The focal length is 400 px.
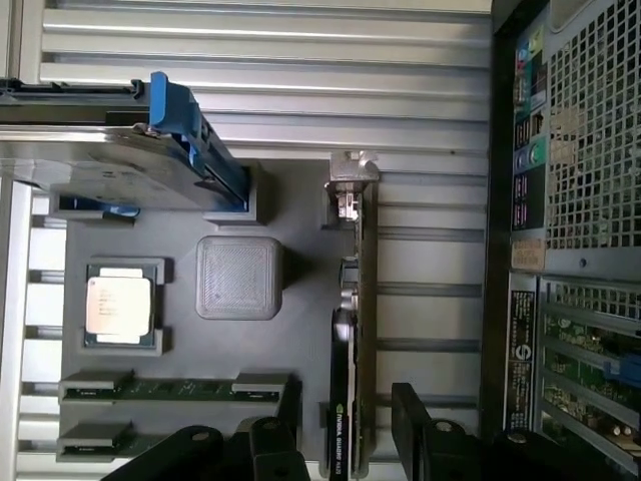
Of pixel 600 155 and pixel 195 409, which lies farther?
pixel 195 409

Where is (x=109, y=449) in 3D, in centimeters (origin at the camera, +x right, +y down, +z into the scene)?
(-13.2, 12.8, 24.5)

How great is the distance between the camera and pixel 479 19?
0.284 metres

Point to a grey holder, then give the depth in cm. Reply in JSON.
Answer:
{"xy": [301, 342], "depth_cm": 27.1}

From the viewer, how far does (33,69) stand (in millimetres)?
286

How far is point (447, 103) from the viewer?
0.282 meters

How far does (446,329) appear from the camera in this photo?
27.6cm

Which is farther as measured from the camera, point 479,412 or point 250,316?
point 479,412

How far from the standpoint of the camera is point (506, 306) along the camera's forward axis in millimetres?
264

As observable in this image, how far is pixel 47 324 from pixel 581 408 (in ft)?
1.123

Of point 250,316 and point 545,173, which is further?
point 545,173

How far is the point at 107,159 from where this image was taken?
0.486 feet

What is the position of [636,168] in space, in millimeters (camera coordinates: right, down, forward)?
(131, -32, 161)

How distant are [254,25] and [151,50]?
78mm

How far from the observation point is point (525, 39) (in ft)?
0.825

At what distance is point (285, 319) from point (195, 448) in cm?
18.4

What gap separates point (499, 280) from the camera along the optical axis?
10.44 inches

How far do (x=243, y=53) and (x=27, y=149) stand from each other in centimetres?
18.9

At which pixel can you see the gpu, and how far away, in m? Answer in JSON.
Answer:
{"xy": [356, 302], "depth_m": 0.203}
